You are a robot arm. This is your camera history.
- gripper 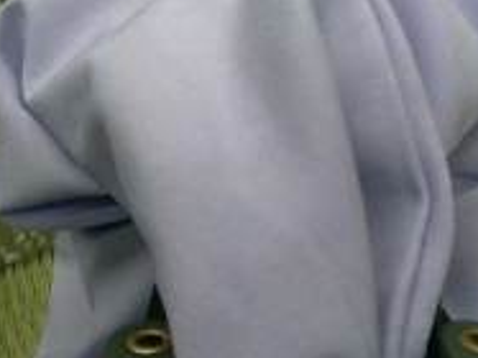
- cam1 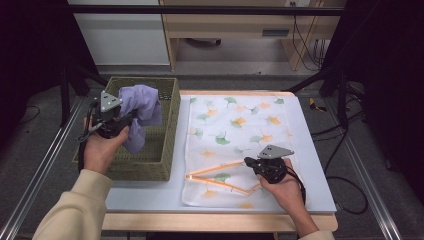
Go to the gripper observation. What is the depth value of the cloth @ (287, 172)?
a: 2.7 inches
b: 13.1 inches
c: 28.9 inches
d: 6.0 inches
a
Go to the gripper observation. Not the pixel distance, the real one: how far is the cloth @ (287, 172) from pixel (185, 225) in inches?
0.6 inches
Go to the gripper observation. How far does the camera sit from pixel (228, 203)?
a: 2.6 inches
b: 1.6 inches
a
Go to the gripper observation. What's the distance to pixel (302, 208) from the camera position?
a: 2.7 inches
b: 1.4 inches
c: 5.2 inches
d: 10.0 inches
a
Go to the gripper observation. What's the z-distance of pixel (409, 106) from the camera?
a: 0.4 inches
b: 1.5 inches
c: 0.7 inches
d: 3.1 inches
d
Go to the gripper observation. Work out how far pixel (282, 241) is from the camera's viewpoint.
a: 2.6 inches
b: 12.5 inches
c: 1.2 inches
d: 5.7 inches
a
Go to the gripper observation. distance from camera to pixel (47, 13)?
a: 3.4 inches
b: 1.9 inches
a
